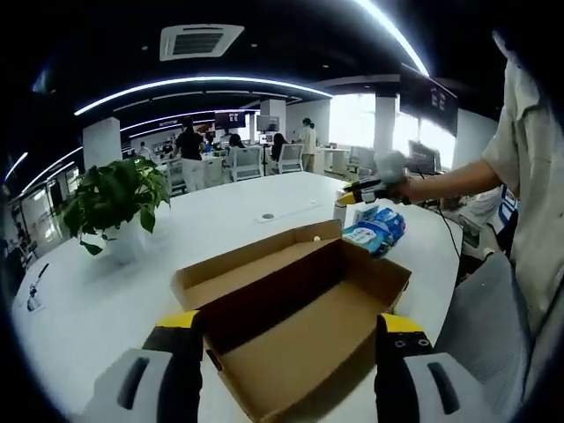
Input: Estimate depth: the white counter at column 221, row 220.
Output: About 0.619 meters
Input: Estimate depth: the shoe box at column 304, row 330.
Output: About 0.262 meters
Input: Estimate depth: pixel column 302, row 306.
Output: About 0.308 meters
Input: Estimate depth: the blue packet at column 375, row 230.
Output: About 0.472 meters
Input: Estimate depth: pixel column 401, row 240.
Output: About 0.507 meters
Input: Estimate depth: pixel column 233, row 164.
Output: About 2.533 meters
